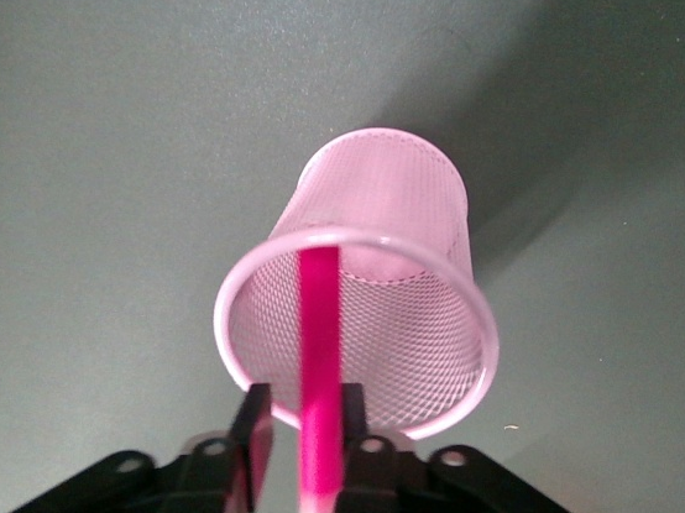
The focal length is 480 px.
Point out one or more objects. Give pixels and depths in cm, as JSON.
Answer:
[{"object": "pink cup", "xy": [395, 208], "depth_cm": 14.6}, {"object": "pink marker", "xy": [322, 357], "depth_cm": 14.0}]

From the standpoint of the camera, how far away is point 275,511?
398mm

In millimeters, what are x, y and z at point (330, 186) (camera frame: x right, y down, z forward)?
(-4, -24, 161)

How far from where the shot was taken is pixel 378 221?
0.137 meters

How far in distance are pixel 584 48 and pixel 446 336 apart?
120 mm

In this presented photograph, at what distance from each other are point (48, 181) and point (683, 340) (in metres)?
0.339

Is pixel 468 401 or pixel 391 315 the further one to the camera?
pixel 391 315

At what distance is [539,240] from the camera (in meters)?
0.226

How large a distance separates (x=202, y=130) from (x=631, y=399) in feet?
0.892

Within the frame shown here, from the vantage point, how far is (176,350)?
0.309 meters

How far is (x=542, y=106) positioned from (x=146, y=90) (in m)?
0.172

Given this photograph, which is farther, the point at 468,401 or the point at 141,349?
the point at 141,349

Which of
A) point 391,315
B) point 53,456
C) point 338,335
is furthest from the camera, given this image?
point 53,456

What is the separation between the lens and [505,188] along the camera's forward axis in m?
0.215

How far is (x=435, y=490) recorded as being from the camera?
0.108 m

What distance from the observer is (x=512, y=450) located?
1.017 ft

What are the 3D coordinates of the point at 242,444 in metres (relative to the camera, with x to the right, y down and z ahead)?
(-0.026, 0.049, 0.124)

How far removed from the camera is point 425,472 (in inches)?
4.48
